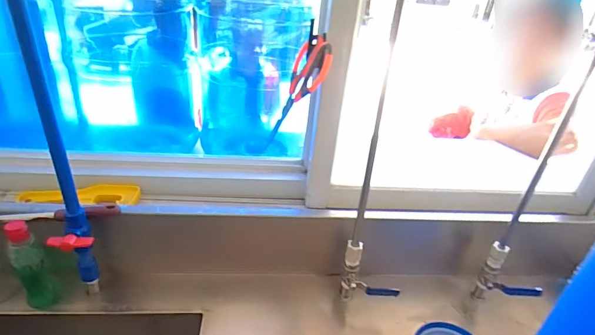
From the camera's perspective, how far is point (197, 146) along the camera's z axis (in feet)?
2.976

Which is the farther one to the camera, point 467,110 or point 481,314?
point 467,110

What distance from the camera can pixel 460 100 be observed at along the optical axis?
5.235ft

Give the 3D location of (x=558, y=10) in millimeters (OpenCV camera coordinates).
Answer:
(844, -507, 1238)

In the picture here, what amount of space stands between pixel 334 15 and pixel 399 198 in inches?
14.70

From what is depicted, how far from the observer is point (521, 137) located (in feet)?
3.426

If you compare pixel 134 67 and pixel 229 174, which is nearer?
pixel 229 174

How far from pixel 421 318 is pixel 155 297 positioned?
1.702 ft

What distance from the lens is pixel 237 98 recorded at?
905 millimetres

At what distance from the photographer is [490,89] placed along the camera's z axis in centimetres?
150.1

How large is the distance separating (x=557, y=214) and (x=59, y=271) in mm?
1020

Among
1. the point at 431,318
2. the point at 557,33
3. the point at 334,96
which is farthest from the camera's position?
the point at 557,33

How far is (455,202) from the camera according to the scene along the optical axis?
0.734m

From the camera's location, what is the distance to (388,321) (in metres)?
0.737

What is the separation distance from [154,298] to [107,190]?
233mm

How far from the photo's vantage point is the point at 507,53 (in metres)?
1.441

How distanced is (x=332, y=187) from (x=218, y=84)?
367mm

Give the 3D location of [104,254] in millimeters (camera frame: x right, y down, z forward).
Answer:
(-357, 160, 707)

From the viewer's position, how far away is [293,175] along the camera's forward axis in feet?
2.555

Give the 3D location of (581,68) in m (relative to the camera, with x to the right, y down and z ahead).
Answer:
(0.838, -0.292, 1.127)

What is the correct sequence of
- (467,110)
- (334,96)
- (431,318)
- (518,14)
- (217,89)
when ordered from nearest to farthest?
(334,96)
(431,318)
(217,89)
(518,14)
(467,110)

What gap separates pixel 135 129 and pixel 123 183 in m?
0.288

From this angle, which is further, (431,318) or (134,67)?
(134,67)
